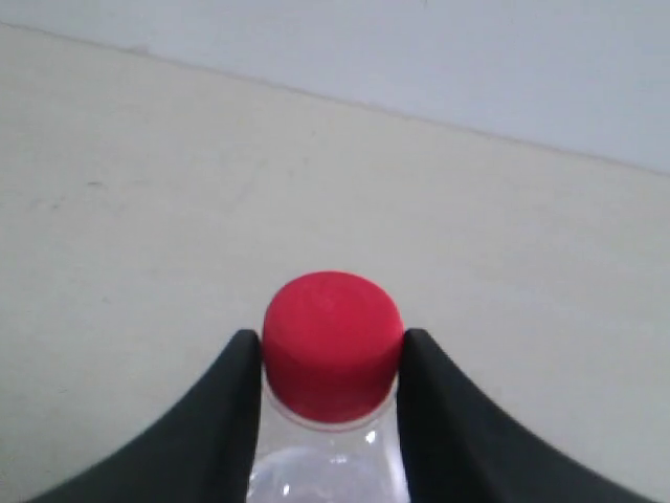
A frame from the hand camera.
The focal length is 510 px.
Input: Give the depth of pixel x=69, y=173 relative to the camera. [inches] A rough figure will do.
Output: Roughly 15 in.
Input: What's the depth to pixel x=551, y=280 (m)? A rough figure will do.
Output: Roughly 0.35 m.
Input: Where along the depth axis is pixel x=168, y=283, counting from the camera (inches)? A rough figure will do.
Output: Roughly 13 in.
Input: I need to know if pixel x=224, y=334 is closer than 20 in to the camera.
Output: Yes.
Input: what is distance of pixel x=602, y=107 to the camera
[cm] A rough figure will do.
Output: Roughly 36 cm.
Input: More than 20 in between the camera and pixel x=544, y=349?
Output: No.
